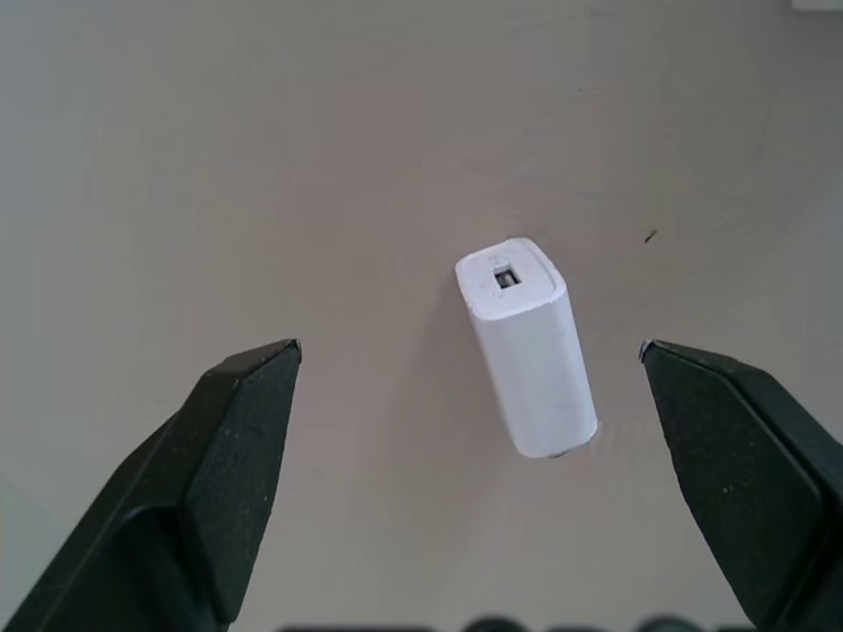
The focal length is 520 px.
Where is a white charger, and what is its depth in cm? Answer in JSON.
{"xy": [528, 346], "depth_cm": 12.0}
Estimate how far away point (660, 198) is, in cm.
14.8
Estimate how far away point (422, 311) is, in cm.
15.9
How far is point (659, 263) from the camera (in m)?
0.158
